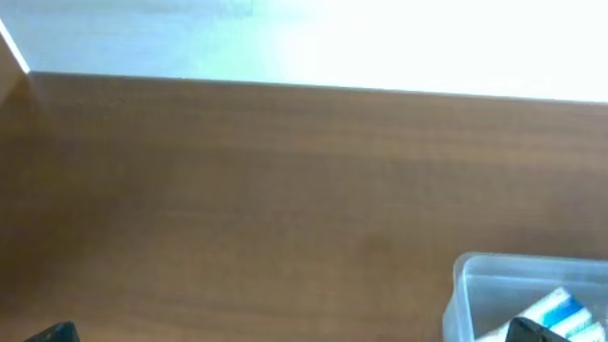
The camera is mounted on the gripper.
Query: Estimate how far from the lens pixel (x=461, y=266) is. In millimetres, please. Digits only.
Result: 376
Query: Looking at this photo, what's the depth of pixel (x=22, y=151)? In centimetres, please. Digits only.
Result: 61.8
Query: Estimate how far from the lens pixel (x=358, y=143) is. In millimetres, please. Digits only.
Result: 621
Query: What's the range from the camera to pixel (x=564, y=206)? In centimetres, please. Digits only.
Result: 54.3
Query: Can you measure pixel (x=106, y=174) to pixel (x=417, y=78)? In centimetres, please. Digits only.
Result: 47.9
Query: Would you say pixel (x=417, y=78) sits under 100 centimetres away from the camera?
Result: Yes.
